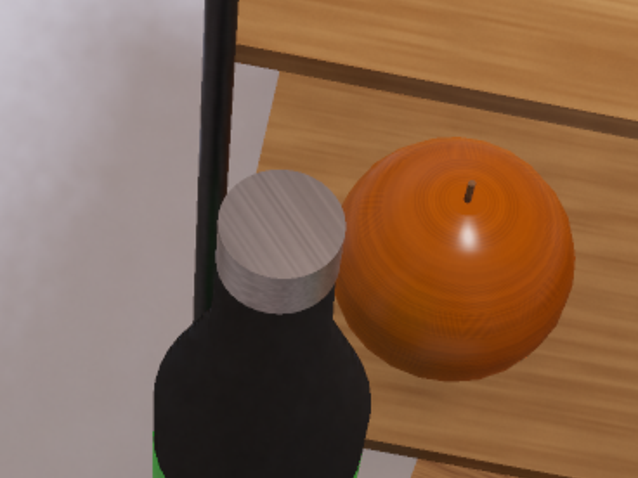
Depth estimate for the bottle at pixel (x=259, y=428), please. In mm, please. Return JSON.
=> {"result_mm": 509}
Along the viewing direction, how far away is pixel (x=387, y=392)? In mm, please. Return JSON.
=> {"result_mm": 689}
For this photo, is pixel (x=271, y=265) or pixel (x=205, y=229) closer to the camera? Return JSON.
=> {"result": "pixel (x=271, y=265)"}
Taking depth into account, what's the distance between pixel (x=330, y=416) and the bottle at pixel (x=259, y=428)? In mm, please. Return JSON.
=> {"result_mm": 20}
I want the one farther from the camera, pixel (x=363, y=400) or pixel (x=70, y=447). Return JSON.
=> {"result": "pixel (x=70, y=447)"}
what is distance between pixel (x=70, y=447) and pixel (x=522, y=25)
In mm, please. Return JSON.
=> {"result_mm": 254}
